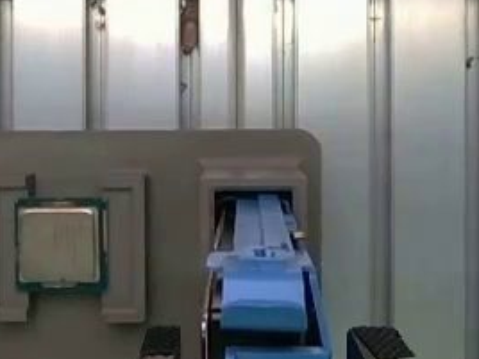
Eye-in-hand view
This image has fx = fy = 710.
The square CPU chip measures 1.4 inches across.
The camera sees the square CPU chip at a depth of 11.0 inches.
